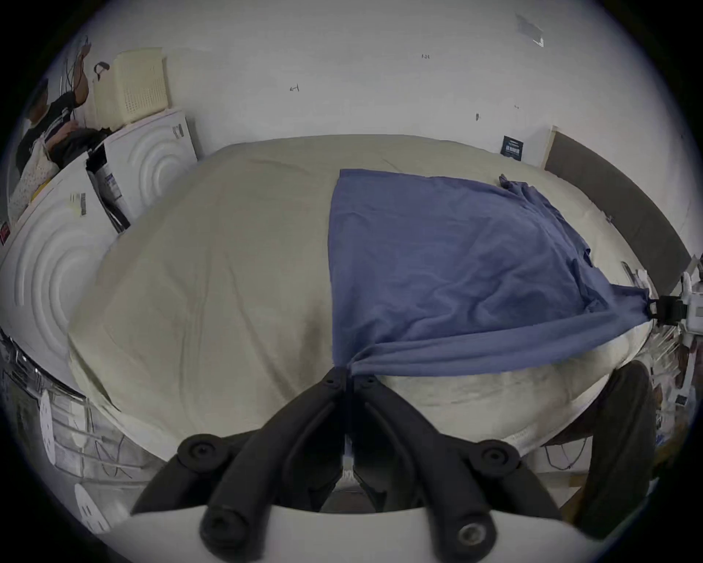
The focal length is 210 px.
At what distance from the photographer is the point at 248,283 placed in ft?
0.768

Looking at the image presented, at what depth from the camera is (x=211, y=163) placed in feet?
2.057

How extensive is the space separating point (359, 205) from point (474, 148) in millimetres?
931

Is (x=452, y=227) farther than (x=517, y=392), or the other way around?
(x=452, y=227)

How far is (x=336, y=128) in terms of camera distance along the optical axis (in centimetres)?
88.0

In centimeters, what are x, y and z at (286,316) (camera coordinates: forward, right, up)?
(20.6, -6.8, -3.5)

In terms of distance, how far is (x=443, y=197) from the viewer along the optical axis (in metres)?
0.352

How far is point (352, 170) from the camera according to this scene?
0.429 m

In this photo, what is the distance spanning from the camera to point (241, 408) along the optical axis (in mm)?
145

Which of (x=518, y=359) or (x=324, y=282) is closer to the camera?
(x=518, y=359)

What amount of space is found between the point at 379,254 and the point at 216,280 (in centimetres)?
21.7

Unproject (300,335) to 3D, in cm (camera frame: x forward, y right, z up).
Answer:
(19.3, -5.0, -5.2)

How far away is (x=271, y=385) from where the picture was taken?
0.161m

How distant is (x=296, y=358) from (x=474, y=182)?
1.644 ft

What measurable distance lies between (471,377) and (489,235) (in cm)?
23.2

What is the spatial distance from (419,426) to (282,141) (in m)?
1.084

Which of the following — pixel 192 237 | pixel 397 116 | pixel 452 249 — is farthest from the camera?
pixel 397 116

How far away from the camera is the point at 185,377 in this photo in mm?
157

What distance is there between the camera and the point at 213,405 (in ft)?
0.471

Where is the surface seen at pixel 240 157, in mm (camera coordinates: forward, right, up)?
(612, -414, 463)

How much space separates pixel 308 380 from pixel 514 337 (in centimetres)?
19.6

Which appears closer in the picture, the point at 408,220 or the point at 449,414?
the point at 449,414

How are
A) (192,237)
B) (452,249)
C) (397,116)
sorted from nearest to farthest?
(452,249)
(192,237)
(397,116)
